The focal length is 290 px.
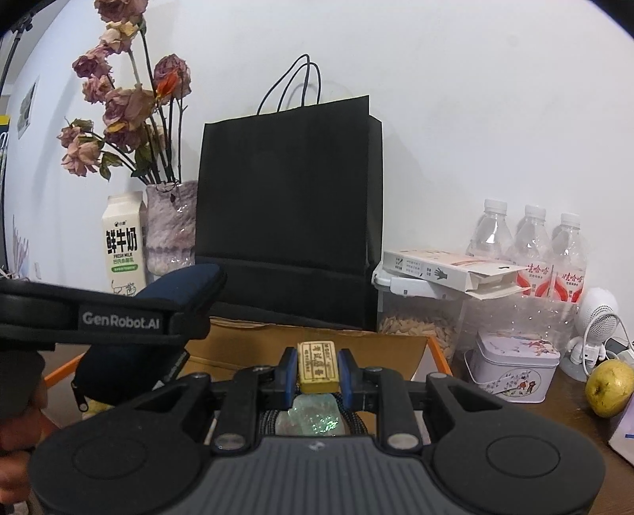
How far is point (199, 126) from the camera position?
47.6 cm

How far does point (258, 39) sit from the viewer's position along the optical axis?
0.39 metres

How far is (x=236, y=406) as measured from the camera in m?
0.07

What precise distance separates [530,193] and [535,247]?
77 mm

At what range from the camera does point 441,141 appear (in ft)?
1.17

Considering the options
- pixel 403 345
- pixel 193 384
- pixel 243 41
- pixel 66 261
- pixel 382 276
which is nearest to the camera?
pixel 193 384

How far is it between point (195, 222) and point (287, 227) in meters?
0.15

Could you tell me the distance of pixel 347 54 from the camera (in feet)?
1.18

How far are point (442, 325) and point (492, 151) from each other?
0.26 meters

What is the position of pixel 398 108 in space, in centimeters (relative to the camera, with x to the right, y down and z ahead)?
(11.8, -25.8, 36.2)

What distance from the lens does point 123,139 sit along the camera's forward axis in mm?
315

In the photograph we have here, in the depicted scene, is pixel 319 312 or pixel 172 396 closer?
pixel 172 396

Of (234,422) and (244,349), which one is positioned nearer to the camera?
(234,422)

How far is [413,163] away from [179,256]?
37.3 cm

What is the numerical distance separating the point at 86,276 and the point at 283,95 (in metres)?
0.84

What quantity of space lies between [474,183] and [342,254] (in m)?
0.22

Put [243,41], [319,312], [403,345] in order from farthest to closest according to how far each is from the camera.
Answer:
1. [243,41]
2. [319,312]
3. [403,345]

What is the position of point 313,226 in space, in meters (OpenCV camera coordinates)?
(-0.005, -0.068, 0.333)

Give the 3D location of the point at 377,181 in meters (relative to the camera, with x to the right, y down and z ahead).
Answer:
(0.070, -0.124, 0.329)

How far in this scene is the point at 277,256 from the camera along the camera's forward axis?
361 millimetres

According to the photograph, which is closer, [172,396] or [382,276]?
[172,396]

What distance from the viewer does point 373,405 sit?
0.300 feet

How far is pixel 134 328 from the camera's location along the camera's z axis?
0.288 ft
